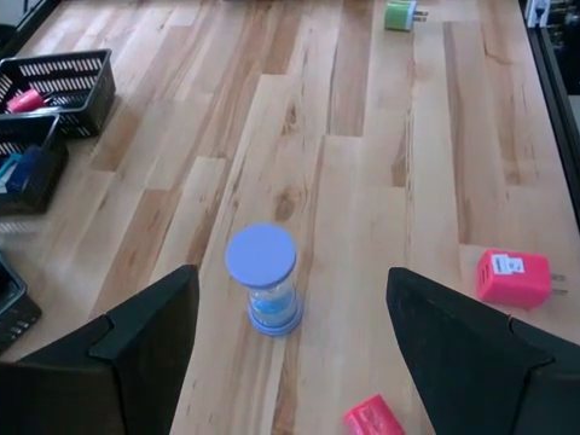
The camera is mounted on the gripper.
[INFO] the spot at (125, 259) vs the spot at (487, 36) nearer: spot at (125, 259)
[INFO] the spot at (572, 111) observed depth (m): 0.429
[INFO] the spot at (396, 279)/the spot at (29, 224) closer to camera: spot at (396, 279)
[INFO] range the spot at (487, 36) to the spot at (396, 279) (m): 0.524
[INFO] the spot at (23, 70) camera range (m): 0.483
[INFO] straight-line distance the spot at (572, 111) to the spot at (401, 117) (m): 0.169
